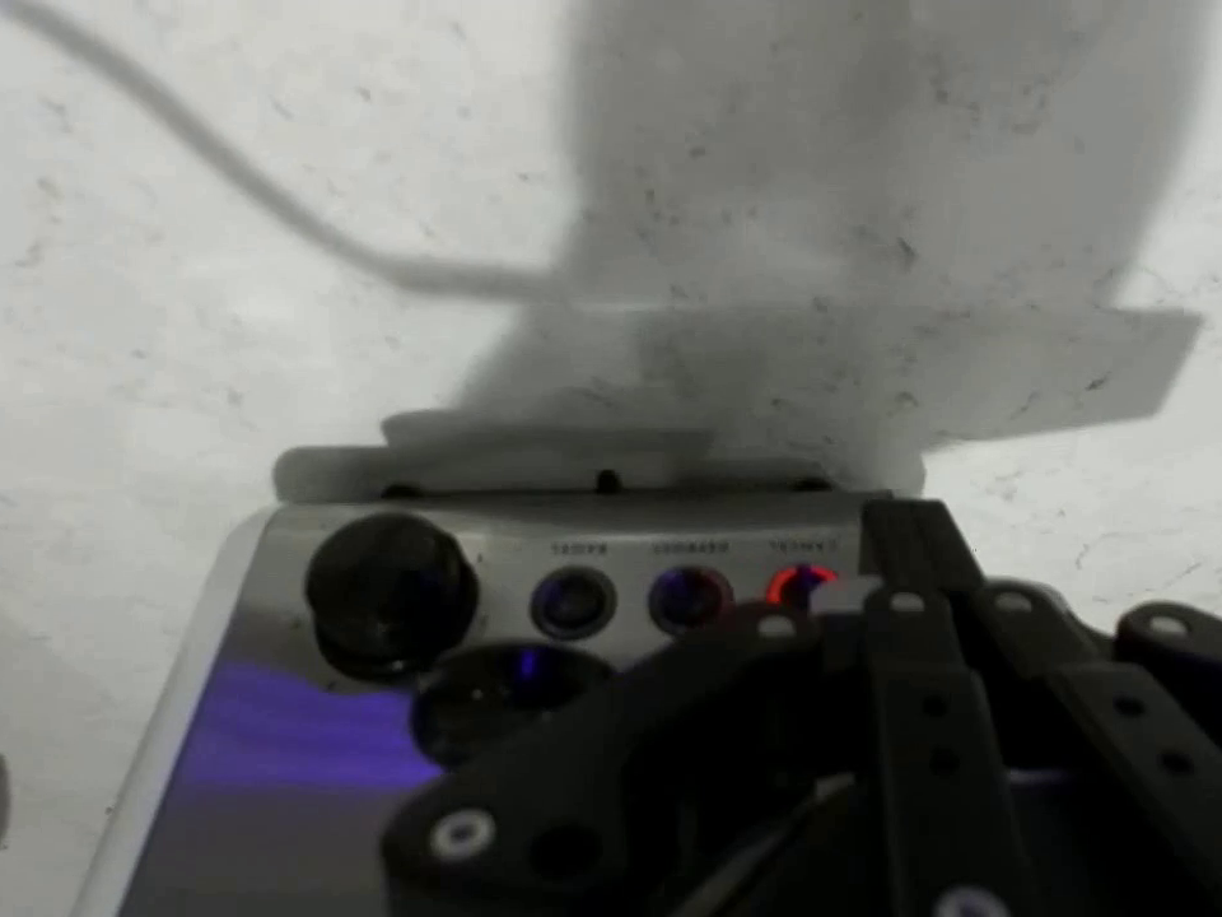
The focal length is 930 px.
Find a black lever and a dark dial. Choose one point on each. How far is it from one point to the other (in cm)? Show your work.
Black lever: pixel (503, 698), depth ≈ 16.5 cm
Dark dial: pixel (387, 594), depth ≈ 16.2 cm
Offset across the image ≈ 2.7 cm
Depth offset = 16.5 − 16.2 = 0.3 cm
Total distance = √(offset across the image² + depth offset²) = √(2.7² + 0.3²) = 2.7 cm
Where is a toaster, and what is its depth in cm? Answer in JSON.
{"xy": [279, 814], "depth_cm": 15.1}
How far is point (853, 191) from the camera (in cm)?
16.6
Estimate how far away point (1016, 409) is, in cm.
21.0
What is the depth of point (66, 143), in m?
0.15
